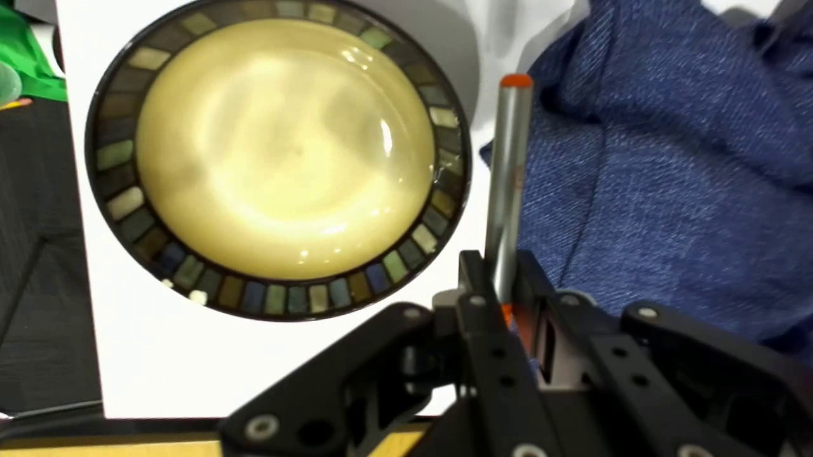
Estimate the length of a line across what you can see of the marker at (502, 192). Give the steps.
Actual size ≈ 1.0 cm
Edge pixels: (490, 191), (521, 194)
Size in the image = √((521 - 490)² + (194 - 191)²) = 31 px
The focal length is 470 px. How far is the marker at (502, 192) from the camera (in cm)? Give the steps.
Depth = focal length · actual size / size in the image = 470 · 1.0 / 31 = 15.2 cm
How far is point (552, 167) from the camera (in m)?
0.31
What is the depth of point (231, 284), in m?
0.28
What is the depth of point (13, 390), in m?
1.17
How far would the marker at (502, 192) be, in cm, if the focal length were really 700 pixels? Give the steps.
Depth = focal length · actual size / size in the image = 700 · 1.0 / 31 = 22.6 cm
